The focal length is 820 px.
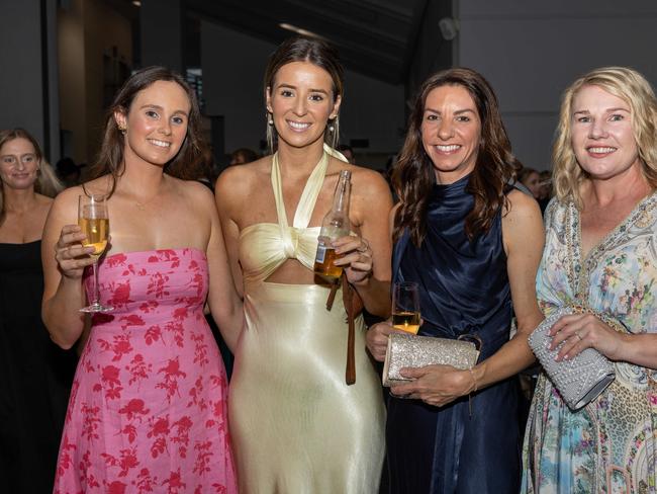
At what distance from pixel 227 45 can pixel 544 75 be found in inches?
594

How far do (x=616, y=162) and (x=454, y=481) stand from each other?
113 centimetres

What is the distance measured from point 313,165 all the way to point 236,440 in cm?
106

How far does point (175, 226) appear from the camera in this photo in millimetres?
3014

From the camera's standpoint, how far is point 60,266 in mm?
2643

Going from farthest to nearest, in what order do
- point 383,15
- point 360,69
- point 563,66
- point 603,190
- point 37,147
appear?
1. point 360,69
2. point 383,15
3. point 563,66
4. point 37,147
5. point 603,190

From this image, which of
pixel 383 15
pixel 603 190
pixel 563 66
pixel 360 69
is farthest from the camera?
pixel 360 69

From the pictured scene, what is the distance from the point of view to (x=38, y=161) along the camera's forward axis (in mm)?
5094

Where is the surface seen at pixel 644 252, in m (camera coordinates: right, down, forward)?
(0.95, 0.02, 2.45)

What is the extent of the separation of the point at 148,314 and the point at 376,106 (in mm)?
21763

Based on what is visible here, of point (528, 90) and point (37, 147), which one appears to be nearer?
point (37, 147)

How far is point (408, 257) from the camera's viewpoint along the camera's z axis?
9.13 ft

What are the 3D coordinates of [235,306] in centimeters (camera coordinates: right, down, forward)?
(-37, 23, 319)

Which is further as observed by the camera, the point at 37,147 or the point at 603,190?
the point at 37,147

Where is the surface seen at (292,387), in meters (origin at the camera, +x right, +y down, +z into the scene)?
(-0.13, 0.50, 2.91)

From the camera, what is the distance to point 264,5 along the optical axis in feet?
64.7

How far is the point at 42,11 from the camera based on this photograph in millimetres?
11516

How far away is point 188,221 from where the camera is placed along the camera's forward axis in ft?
10.0

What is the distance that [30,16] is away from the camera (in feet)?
37.3

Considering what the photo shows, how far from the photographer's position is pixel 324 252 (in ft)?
8.52

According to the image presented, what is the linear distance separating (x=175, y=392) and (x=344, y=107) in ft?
69.4

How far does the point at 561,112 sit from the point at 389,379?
1.10 m

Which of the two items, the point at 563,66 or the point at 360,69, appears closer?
the point at 563,66
